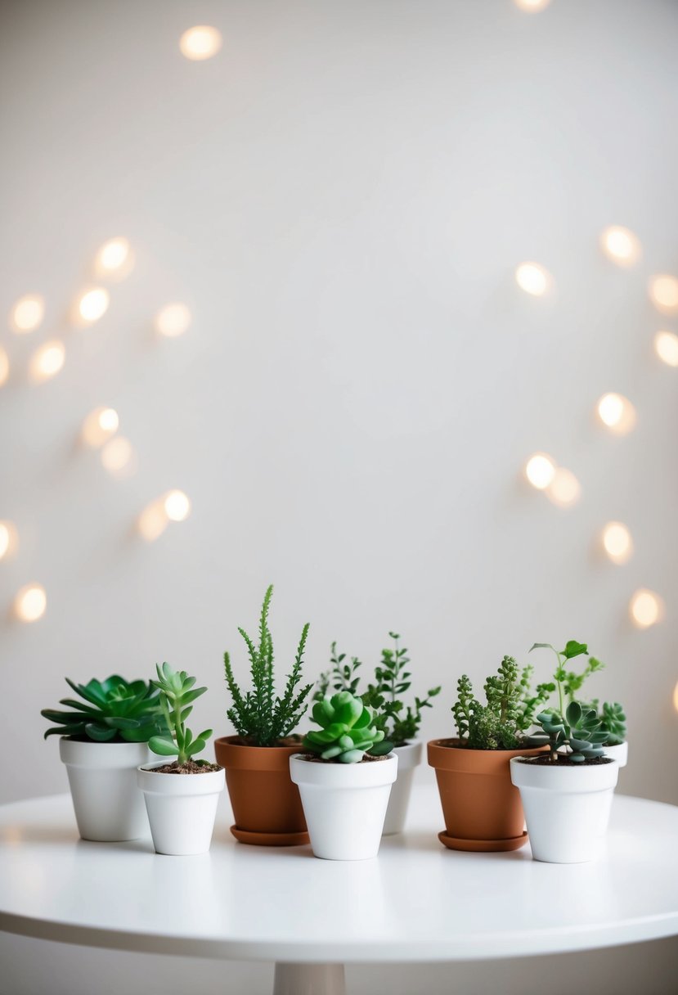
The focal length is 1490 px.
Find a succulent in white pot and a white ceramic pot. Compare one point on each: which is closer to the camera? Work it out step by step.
Succulent in white pot: at (386, 718), depth: about 125.6 cm
White ceramic pot: at (344, 804), depth: about 113.6 cm
Depths: 113.6 < 125.6
Closer: white ceramic pot
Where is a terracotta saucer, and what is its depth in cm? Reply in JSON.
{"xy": [483, 844], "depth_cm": 117.8}
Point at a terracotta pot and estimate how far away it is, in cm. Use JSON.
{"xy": [478, 796], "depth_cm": 118.0}
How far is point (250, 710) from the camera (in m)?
1.249
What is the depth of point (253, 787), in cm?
120.8
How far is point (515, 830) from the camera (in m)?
1.190
